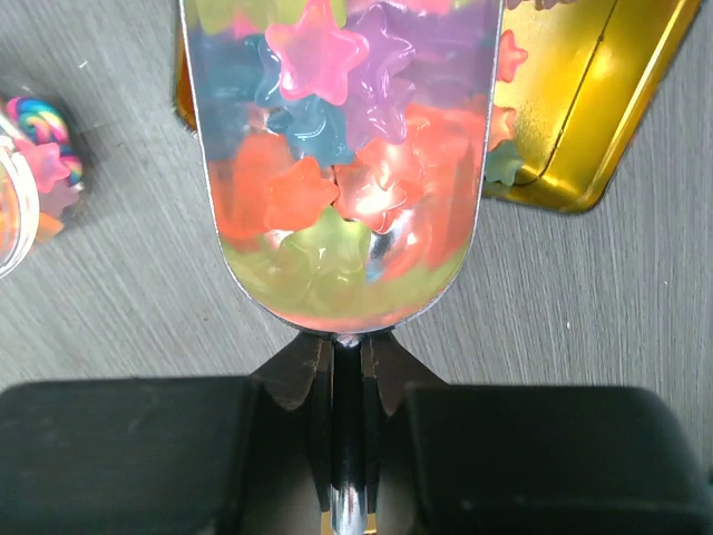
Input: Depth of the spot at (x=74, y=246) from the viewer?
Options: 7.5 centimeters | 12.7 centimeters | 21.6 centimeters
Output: 21.6 centimeters
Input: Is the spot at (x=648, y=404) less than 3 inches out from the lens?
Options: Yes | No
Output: Yes
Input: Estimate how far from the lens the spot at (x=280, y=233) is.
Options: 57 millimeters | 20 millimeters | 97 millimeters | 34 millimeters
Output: 97 millimeters
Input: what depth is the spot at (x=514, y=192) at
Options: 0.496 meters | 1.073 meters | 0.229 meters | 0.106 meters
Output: 0.229 meters
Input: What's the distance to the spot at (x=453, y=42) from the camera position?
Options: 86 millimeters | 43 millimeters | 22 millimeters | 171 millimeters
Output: 86 millimeters
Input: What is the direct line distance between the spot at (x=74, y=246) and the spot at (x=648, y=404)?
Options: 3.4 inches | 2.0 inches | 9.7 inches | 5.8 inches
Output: 9.7 inches
